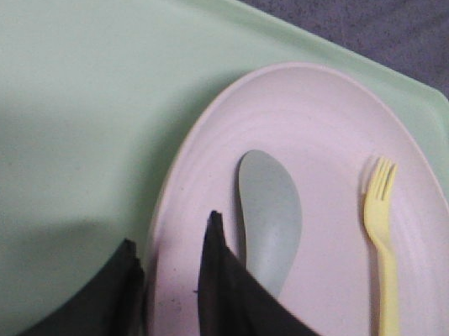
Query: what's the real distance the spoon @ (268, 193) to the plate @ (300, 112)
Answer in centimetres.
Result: 6.3 centimeters
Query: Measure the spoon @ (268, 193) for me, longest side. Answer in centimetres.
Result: 6.4 centimeters
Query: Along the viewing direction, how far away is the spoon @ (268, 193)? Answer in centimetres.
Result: 18.4 centimeters
